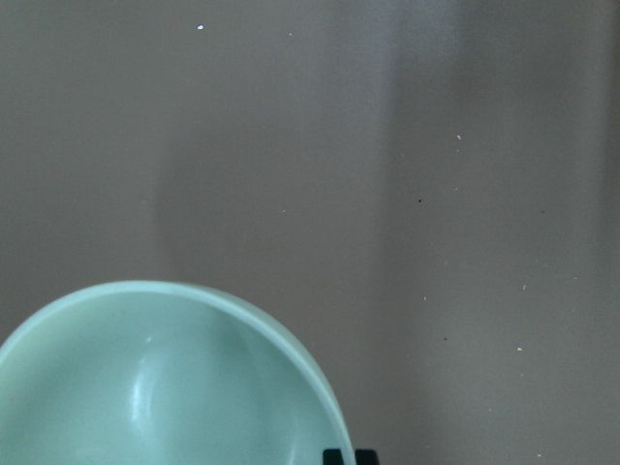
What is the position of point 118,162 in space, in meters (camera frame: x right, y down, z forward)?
(-0.134, -0.048, 0.312)

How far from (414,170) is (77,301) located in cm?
19.5

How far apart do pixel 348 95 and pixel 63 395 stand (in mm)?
222

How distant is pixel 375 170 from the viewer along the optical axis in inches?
10.98

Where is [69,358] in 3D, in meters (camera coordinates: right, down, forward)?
(-0.106, 0.056, 0.195)

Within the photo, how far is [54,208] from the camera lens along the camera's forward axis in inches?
12.72

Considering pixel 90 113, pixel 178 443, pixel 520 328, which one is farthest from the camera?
pixel 90 113

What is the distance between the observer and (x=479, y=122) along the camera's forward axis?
26.6cm

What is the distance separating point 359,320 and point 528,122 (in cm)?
15.5

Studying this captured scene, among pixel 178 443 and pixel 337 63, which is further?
pixel 337 63

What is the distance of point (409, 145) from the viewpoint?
0.900ft

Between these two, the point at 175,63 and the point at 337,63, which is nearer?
the point at 337,63

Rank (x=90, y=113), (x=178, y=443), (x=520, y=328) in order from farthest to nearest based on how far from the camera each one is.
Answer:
(x=90, y=113), (x=520, y=328), (x=178, y=443)

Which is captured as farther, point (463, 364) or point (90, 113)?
point (90, 113)

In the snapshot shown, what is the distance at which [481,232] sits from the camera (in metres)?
0.27

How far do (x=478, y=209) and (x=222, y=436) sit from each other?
18.7 cm

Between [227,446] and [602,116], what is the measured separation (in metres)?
0.27

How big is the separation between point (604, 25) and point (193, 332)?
10.94 inches

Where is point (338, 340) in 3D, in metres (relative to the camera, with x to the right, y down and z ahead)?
(0.017, 0.070, 0.286)

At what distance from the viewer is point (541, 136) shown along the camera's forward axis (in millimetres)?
260

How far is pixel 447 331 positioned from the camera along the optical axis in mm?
273

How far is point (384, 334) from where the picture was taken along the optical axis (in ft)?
0.92

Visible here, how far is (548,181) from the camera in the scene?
26.0 centimetres
